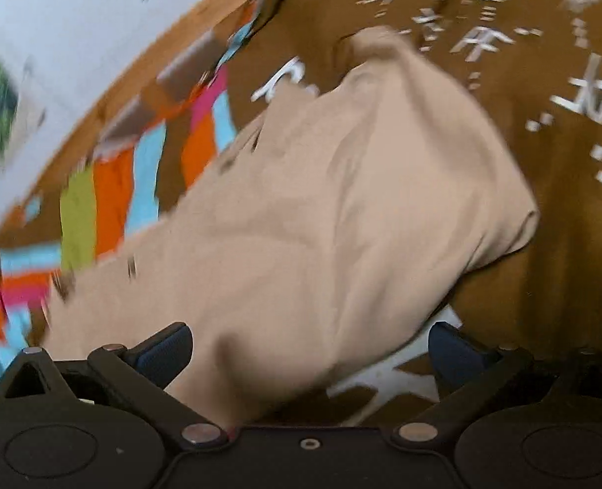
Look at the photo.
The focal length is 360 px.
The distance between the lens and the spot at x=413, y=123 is 16.5 cm.
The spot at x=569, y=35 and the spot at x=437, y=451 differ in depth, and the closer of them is the spot at x=437, y=451.
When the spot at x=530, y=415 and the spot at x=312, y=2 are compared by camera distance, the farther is the spot at x=312, y=2.
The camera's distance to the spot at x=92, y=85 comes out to 65.7 cm.
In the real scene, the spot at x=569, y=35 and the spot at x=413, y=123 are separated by 9.3 cm, point to point.
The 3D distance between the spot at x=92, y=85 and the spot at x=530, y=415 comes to 87.0 cm.
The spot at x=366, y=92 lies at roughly 22.0 cm from the camera.
